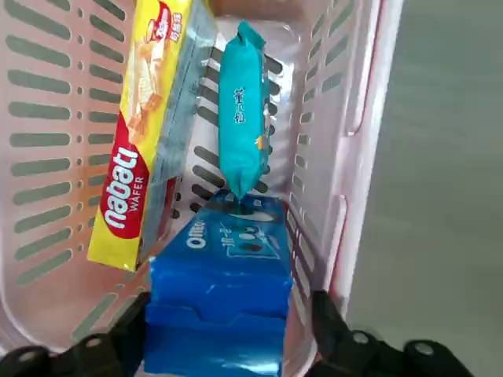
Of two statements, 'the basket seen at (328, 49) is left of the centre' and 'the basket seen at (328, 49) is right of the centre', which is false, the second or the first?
The first

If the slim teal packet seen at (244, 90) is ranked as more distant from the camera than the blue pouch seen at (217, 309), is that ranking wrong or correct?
Correct

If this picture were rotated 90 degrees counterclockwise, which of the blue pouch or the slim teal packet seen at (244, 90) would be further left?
The slim teal packet

